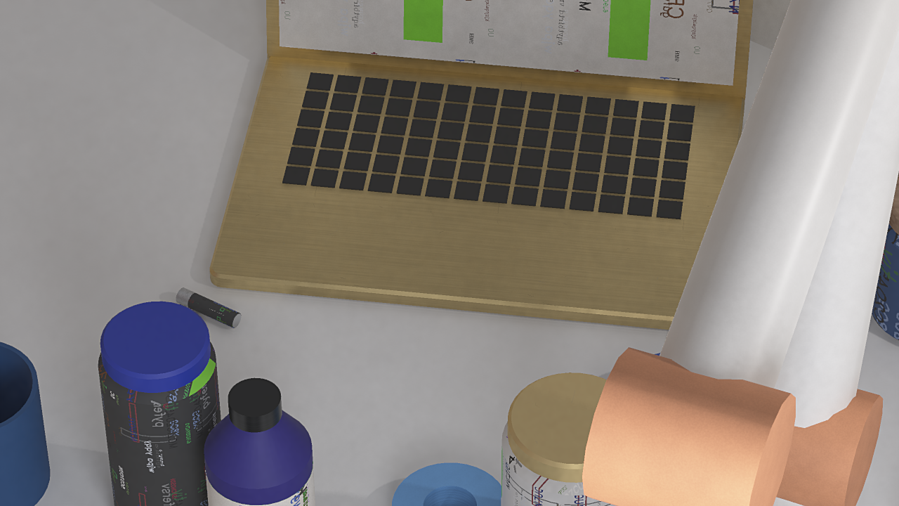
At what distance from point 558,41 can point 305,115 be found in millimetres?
178

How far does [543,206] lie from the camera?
2120 millimetres

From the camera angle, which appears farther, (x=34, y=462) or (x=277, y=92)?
(x=277, y=92)

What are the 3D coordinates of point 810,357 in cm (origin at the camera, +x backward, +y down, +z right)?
(-168.0, 5.4, 18.7)

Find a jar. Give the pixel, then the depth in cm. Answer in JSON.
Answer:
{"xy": [158, 403], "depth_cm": 183.9}

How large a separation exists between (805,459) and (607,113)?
0.533 m

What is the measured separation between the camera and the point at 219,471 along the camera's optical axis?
6.029ft

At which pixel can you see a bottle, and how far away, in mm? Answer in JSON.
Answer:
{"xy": [258, 452], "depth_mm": 1828}

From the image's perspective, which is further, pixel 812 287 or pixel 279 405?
pixel 279 405

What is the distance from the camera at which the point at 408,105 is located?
2.191m

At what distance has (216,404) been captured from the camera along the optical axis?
1.878m

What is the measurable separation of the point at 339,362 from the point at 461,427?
95 millimetres

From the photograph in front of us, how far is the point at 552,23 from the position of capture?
86.00 inches

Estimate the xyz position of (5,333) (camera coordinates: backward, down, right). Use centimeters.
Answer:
(-205.8, 5.1, -28.1)

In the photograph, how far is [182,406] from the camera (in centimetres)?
184.6

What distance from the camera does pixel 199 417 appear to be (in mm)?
1861

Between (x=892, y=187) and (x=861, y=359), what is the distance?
10.3cm

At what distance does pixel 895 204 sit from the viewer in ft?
6.534

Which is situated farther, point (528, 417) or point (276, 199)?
point (276, 199)
